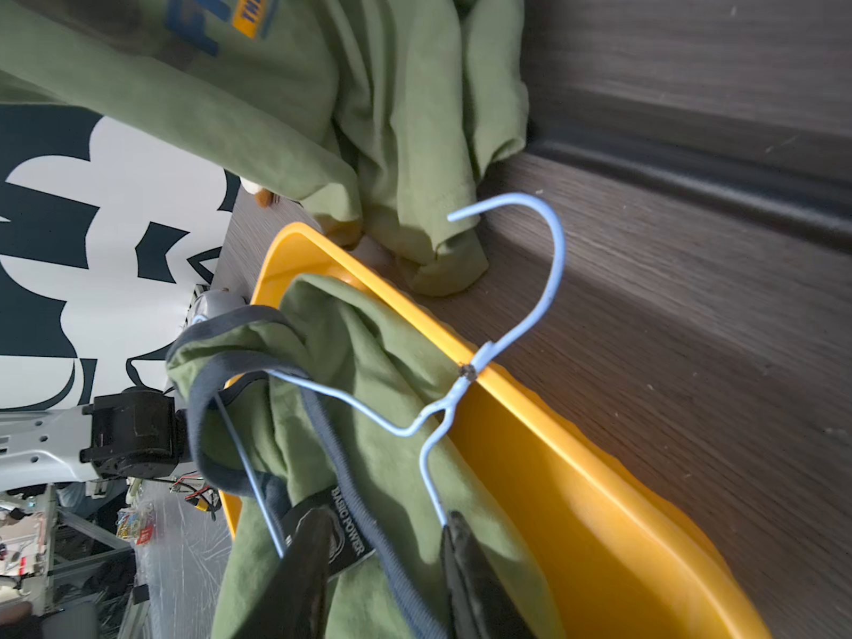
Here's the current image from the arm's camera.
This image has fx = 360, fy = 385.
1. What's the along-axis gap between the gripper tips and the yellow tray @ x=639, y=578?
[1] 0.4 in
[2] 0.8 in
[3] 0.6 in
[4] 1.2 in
4
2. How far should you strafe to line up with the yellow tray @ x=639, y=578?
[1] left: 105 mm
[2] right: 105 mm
2
